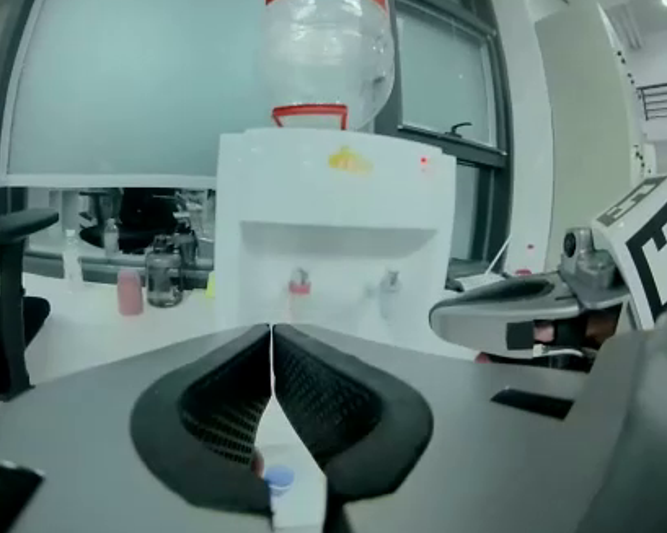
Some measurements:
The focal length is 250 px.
Operator: Is the spot at pixel [361, 328] nearer the camera than the spot at pixel [380, 176] is? Return a boolean.
Robot: False
Operator: What depth would a depth sensor at the camera report for the spot at pixel [209, 201]?
Robot: Its depth is about 34 inches.
Operator: Of the spot at pixel [467, 155] and the spot at pixel [87, 344], which sits deeper in the scene?
Robot: The spot at pixel [467, 155] is deeper.
Operator: How much distance lies between the spot at pixel [361, 328] and the spot at pixel [209, 201], point to point?
Robot: Close to 32 inches.
